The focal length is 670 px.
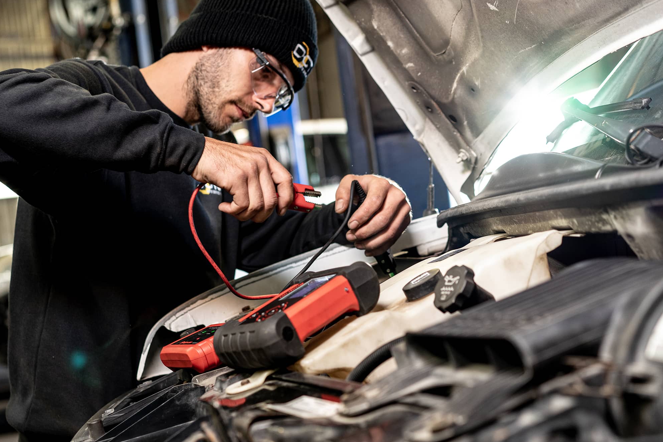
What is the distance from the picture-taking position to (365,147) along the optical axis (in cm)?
368

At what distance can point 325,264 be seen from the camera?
153 centimetres

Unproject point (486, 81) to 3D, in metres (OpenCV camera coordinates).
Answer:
(0.36, -0.33, 1.59)

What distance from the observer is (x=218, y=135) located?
6.44 ft

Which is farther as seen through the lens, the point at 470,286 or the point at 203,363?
the point at 203,363

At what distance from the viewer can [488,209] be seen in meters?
1.16

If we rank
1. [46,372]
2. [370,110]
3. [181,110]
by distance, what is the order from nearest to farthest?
[46,372]
[181,110]
[370,110]

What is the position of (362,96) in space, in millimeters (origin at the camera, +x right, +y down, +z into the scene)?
(166, -670, 3644)

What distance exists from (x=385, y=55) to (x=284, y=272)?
62 cm

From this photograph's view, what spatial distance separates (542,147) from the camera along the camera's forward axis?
5.05 ft

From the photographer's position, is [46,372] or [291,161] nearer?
[46,372]

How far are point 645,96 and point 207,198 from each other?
111 centimetres

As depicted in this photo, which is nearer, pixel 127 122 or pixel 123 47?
pixel 127 122

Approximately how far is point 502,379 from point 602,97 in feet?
3.77

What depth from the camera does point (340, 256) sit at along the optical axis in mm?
1537

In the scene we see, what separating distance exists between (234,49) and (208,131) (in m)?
0.26

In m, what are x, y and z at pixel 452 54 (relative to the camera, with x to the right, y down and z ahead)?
(0.29, -0.40, 1.63)

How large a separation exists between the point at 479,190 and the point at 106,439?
1.05 meters

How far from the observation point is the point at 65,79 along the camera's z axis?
143 cm

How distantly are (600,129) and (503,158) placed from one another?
321 millimetres

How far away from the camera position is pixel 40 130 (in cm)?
118

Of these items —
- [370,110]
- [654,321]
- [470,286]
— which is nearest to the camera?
[654,321]

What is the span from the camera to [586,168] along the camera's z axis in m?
1.02
